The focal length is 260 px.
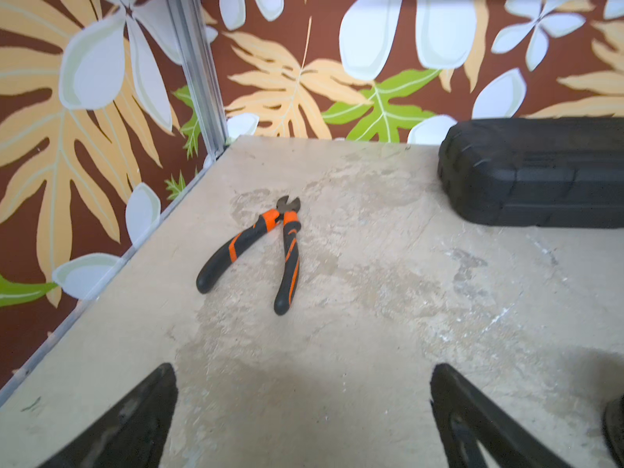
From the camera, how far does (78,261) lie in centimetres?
28.3

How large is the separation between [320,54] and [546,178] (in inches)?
13.21

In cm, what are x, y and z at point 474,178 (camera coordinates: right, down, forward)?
(16.8, -5.4, 27.6)

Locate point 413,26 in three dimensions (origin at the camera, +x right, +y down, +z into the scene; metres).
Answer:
(0.141, -0.271, 0.368)

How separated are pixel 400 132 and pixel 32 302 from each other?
1.728ft

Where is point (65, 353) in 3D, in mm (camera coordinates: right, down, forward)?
(-202, 92, 209)

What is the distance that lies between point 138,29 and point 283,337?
1.305ft

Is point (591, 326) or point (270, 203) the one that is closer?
point (591, 326)

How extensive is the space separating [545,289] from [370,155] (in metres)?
0.275

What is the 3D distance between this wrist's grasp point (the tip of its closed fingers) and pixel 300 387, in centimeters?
10.8

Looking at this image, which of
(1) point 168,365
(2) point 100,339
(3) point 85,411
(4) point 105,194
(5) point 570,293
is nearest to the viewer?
(1) point 168,365

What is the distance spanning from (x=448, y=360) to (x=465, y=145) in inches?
8.58

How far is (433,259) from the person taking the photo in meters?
0.270

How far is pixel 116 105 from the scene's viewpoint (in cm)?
31.0

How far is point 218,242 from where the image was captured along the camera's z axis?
294mm

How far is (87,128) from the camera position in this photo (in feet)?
0.914

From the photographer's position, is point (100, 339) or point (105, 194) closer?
point (100, 339)

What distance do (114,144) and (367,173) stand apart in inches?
13.09

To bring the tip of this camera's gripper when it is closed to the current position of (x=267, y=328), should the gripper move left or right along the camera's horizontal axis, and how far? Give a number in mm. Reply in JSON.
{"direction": "left", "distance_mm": 35}

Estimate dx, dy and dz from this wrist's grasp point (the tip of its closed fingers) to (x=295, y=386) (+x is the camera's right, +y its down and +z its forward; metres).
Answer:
(-0.009, 0.053, 0.094)

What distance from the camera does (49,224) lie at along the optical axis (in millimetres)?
251

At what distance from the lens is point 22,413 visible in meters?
0.180

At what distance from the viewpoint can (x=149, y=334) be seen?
0.720 ft

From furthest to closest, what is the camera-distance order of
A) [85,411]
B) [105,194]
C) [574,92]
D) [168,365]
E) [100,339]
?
[574,92]
[105,194]
[100,339]
[85,411]
[168,365]

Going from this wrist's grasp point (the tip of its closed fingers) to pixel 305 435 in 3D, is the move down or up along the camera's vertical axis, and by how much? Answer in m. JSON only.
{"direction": "down", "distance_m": 0.072}

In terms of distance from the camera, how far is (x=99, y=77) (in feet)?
0.934

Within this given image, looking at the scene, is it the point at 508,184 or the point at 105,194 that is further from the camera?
the point at 105,194
